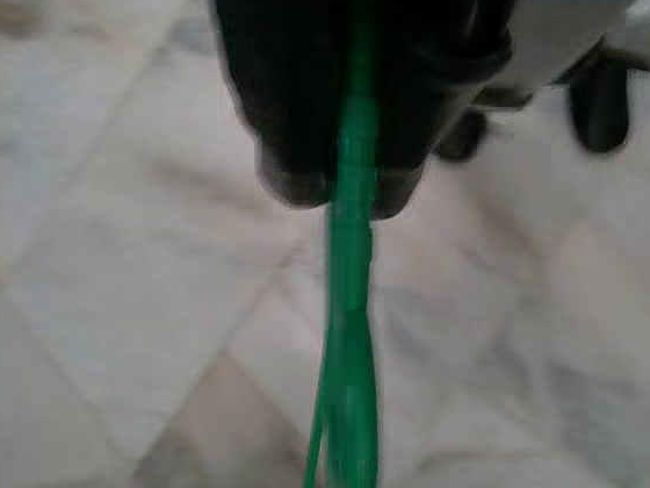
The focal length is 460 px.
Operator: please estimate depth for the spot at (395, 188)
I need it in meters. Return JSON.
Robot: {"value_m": 0.083}
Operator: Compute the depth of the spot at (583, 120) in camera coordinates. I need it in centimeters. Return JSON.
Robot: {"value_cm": 55.5}
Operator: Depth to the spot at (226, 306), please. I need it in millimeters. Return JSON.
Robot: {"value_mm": 626}
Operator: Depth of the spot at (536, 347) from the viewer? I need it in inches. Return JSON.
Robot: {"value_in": 22.9}
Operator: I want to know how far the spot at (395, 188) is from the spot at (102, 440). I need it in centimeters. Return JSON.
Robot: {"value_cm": 74.0}
